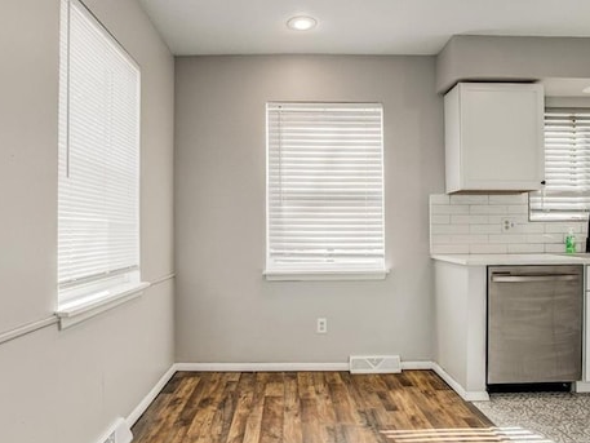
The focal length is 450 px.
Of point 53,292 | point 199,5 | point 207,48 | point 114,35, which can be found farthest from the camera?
point 207,48

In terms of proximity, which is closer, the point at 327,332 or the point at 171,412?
the point at 171,412

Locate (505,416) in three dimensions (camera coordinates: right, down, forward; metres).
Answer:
(1.27, 1.18, 2.69)

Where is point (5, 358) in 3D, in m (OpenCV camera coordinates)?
(-0.93, 0.44, 1.44)

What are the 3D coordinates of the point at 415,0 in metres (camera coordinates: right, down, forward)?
(0.74, -1.35, 2.81)

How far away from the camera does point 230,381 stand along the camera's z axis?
3330mm

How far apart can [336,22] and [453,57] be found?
0.90 meters

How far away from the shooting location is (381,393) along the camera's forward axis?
3.10 m

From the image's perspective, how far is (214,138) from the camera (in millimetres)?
3644

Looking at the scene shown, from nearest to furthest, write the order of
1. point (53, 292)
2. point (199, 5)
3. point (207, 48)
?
1. point (53, 292)
2. point (199, 5)
3. point (207, 48)

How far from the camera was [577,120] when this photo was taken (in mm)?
3806

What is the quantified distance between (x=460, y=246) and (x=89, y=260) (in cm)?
277

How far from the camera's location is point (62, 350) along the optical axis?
1800 millimetres

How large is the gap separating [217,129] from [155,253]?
3.76ft

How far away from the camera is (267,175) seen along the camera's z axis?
12.0 feet

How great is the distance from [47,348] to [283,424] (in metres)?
1.42

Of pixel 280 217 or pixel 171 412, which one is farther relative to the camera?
pixel 280 217

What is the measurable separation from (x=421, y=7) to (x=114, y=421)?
3.00 metres

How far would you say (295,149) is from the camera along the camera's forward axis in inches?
145

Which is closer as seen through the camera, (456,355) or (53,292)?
(53,292)

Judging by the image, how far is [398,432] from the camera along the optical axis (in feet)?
8.12

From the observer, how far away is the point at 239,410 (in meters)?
2.78

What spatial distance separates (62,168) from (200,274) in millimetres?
1850
